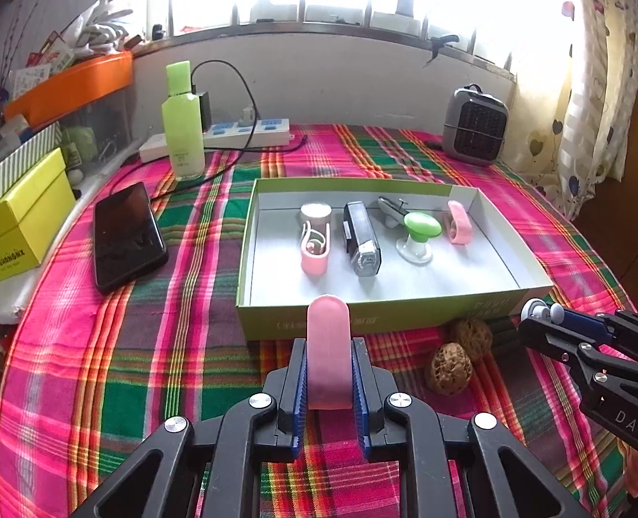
Between the spot at 297,436 and the spot at 344,493, the lens is nearest to the spot at 297,436.
Ranking the spot at 132,426 and the spot at 433,180 by depth, the farther comes out as the spot at 433,180.
Ranking the spot at 439,428 and the spot at 496,403 by depth, the farther comes out as the spot at 496,403.
Relative to the camera, the spot at 132,257 sits at a depth of twenty-one centimetres.
